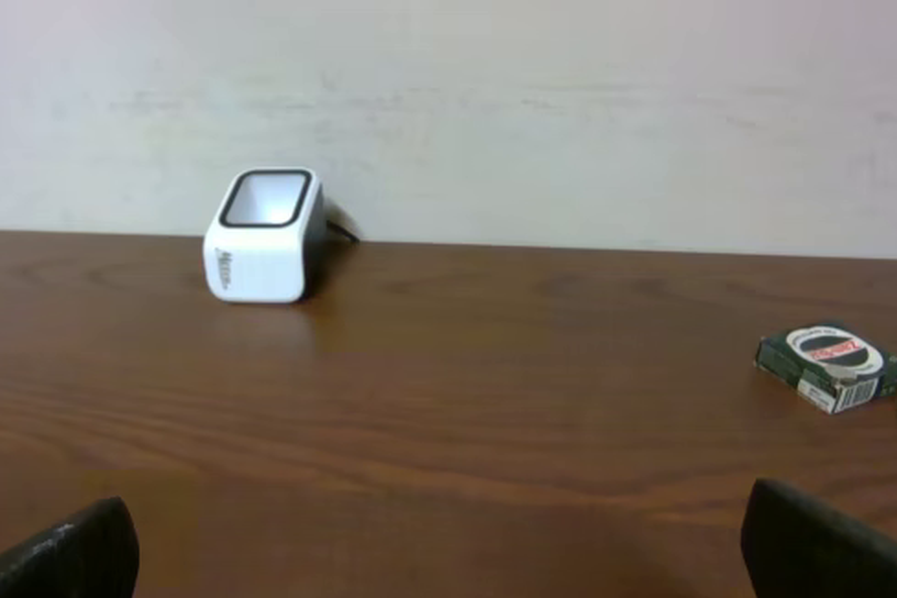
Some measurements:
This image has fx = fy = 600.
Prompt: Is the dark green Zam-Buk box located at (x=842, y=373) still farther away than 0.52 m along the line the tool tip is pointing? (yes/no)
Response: No

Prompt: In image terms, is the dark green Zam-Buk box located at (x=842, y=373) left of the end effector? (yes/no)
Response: No

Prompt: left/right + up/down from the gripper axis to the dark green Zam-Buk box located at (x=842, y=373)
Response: Right: 0.262 m and down: 0.111 m

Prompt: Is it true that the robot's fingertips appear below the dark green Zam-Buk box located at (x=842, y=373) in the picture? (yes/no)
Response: Yes

